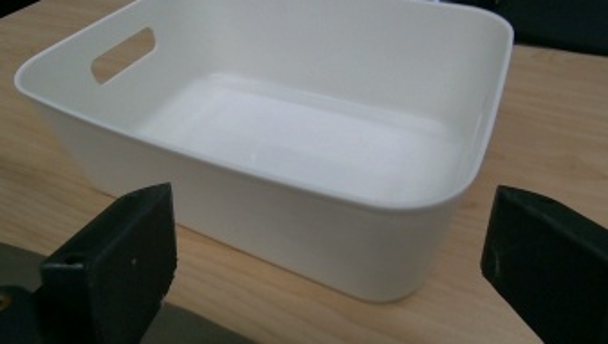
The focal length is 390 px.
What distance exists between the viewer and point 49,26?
52.9cm

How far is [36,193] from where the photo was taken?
0.966ft

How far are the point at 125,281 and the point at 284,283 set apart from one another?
0.170 meters

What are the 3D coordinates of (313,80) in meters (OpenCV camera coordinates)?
(0.008, -0.084, 0.362)

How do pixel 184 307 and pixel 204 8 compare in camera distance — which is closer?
pixel 184 307

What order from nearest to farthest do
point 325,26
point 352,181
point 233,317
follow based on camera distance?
point 233,317 < point 352,181 < point 325,26

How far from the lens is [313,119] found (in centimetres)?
34.8

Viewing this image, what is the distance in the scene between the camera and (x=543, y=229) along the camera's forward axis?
0.252 ft

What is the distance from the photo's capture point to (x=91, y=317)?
0.199 feet

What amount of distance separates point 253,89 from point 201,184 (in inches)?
8.24

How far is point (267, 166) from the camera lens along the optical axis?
307 millimetres

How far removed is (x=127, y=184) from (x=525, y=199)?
8.92 inches

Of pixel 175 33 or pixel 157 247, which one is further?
pixel 175 33

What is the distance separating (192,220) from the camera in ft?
0.790

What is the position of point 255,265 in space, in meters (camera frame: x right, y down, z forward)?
(-0.030, 0.058, 0.241)

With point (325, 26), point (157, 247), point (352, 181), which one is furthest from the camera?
point (325, 26)

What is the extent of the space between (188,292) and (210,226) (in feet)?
0.137

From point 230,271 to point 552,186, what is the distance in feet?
0.759

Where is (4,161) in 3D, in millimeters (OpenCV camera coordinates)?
(-256, -9, 324)

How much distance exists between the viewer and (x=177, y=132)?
344mm

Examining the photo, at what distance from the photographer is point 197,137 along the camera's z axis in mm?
337

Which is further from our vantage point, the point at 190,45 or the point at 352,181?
the point at 190,45

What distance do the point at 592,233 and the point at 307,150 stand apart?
0.253 m
